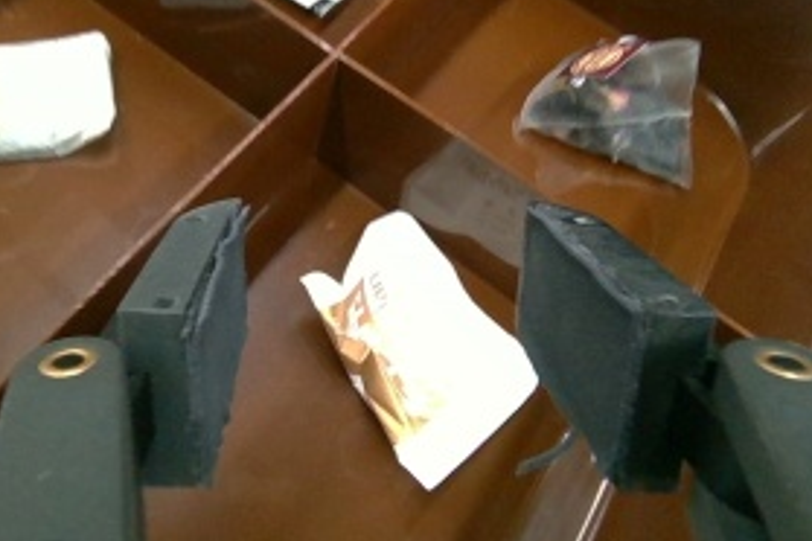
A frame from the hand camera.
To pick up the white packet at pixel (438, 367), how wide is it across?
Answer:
About 0.054 m.
